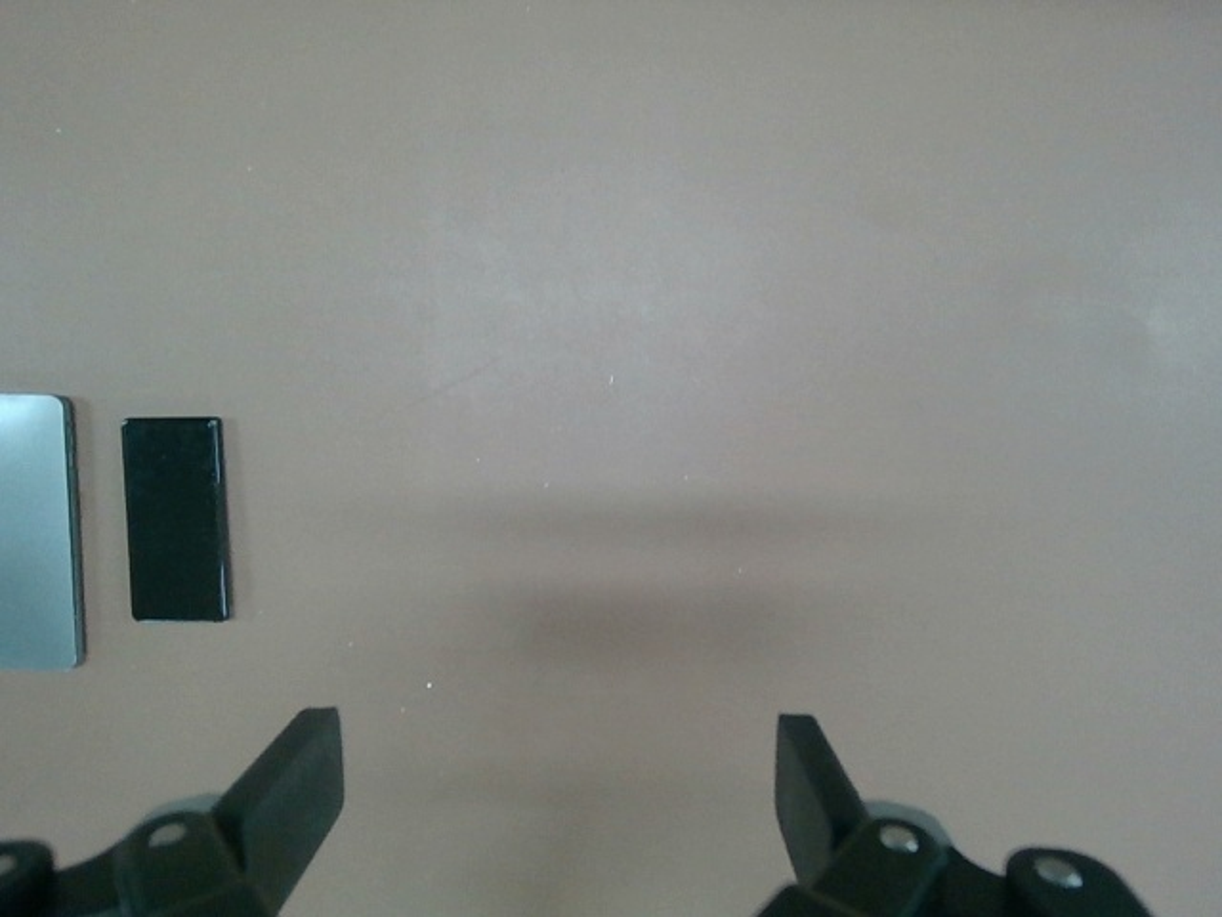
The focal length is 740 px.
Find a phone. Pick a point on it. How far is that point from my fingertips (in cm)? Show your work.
Where the fingertips would meet: pixel (567, 730), depth ≈ 16.4 cm
Phone: pixel (172, 453), depth ≈ 55.6 cm
Forward = object depth - fingertip depth = 55.6 - 16.4 = 39.2 cm
Right of the fingertips ≈ -32.5 cm
Down from the fingertips ≈ -6.6 cm
Total distance = √(forward² + right² + down²) = √(39.2² + (-32.5)² + (-6.6)²) = 51.3 cm
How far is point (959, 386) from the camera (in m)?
0.561
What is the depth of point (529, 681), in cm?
58.0
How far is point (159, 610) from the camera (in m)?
0.568
